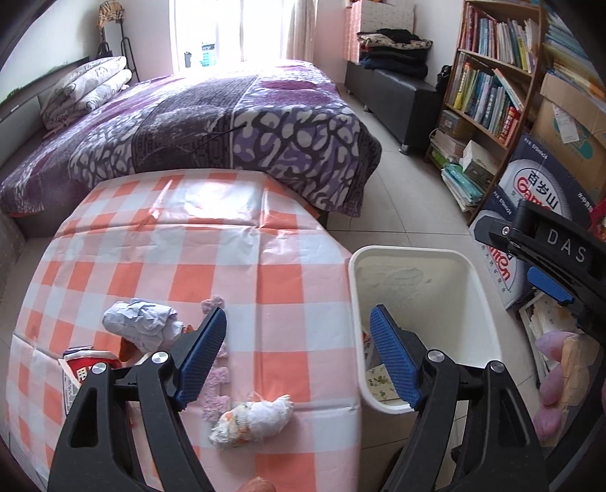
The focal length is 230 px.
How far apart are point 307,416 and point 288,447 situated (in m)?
0.038

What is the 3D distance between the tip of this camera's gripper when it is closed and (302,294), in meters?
0.138

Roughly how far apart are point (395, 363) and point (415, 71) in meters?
1.824

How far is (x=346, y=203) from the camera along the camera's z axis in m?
0.517

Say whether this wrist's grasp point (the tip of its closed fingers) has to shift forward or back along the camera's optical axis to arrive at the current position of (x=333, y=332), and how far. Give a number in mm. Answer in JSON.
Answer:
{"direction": "forward", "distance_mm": 109}

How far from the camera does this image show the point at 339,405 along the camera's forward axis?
190 millimetres

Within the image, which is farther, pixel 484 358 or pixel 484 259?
pixel 484 259

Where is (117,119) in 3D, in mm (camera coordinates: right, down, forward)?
(-580, -420, 487)

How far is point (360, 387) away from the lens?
7.87 inches

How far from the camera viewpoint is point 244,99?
486 millimetres

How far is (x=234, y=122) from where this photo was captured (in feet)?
1.379

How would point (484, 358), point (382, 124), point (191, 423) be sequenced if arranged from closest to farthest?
point (191, 423)
point (484, 358)
point (382, 124)

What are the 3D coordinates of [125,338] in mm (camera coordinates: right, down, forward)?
(-176, 90, 177)

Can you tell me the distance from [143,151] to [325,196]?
43.4 cm

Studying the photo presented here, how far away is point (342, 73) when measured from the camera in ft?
5.955

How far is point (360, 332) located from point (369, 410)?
3.48 inches

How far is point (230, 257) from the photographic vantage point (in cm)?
29.4

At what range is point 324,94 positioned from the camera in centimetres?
52.8

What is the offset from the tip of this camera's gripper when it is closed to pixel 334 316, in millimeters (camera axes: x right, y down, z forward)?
(40, 39, 120)

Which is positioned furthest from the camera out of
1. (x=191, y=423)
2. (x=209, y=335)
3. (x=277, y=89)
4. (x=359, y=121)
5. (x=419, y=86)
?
(x=419, y=86)

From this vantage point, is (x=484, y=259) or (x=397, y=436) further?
(x=484, y=259)

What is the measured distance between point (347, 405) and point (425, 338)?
1.025 ft

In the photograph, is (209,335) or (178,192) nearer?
(209,335)

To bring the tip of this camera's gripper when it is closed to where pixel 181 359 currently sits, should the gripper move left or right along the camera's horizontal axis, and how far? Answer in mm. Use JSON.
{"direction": "left", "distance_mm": 42}

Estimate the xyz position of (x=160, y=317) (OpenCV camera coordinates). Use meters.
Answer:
(-0.136, 0.065, 0.193)

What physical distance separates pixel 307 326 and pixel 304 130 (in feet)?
1.225

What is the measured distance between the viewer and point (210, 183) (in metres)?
0.395
